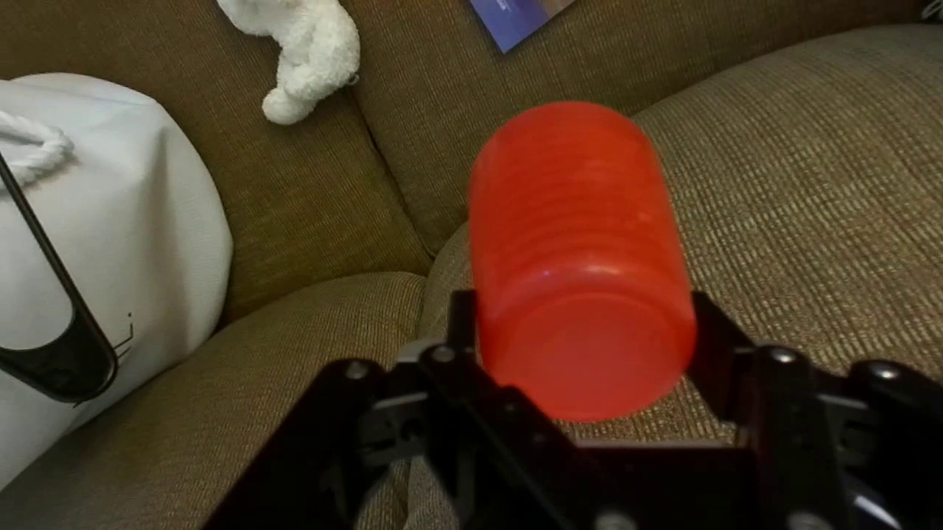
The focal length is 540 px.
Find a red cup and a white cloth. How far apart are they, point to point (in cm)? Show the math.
Red cup: at (587, 326), depth ~ 13.8 cm
White cloth: at (126, 205), depth ~ 47.8 cm
Offset across the image ~ 34.4 cm
Depth offset = 47.8 - 13.8 = 34.0 cm
Total distance = sqrt(offset across the image**2 + depth offset**2) = sqrt(34.4**2 + 34.0**2) = 48.4 cm
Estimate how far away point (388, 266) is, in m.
0.640
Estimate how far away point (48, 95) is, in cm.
50.4
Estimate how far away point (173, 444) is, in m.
0.450
